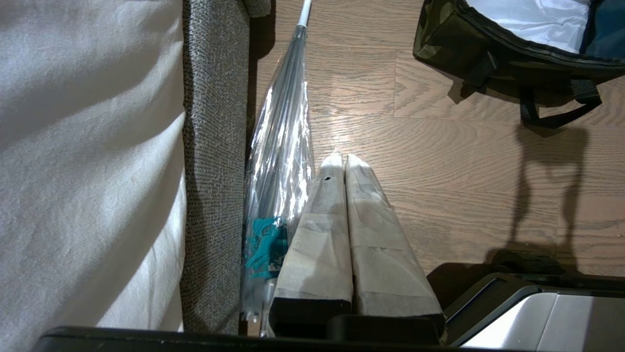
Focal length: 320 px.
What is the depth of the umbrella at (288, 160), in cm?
58.0
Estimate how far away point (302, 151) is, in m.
0.582
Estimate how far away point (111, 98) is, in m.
0.179
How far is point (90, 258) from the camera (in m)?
0.161
